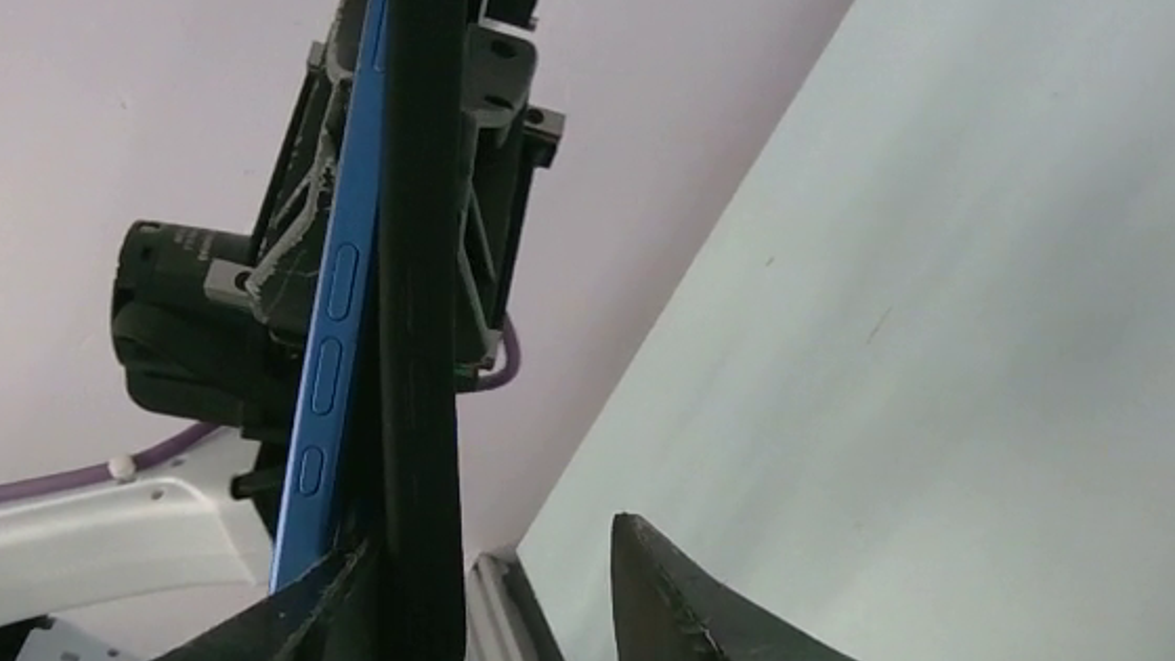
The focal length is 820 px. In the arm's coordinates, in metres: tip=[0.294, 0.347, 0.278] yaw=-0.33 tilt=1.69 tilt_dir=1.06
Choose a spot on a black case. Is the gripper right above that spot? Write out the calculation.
Black case: pixel (424, 303)
Where the gripper would land: below the image
Error right in the image ≈ 0.032 m
Error up in the image ≈ 0.002 m
Image right, in the arm's axes = (cos(yaw), sin(yaw)) = (cos(-0.33), sin(-0.33)) = (0.946, -0.324)
Image up, in the arm's axes = (-sin(yaw), cos(yaw)) = (0.324, 0.946)
Move = error right × image right + error up × image up = 0.032 × (0.946, -0.324) + 0.002 × (0.324, 0.946) = (0.031, -0.008) m
Goal = tip + move = (0.294, 0.347) + (0.031, -0.008) = (0.325, 0.339) m
Length of the move = √(0.031² + (-0.008)²) = 0.032 m
Lined up (within 0.02 m)? 0.032 ≥ 0.02, so no
